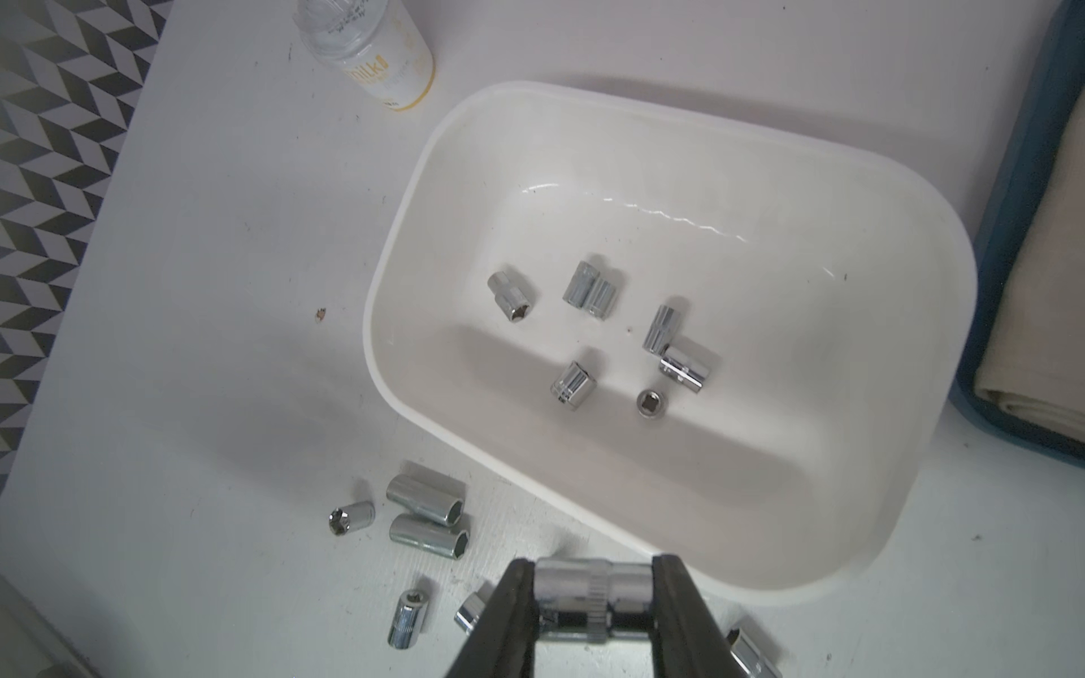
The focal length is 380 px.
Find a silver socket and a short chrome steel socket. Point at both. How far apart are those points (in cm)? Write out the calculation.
Silver socket: pixel (427, 502), depth: about 23.2 cm
Short chrome steel socket: pixel (510, 298), depth: about 23.0 cm
Difference in the image plane: about 12.7 cm
Depth difference = 23.2 - 23.0 = 0.2 cm
Total distance = sqrt(difference in the image plane^2 + depth difference^2) = sqrt(12.7^2 + 0.2^2) = 12.7 cm
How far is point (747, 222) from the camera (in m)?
0.198
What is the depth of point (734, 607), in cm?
19.1
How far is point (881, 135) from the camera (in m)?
0.199
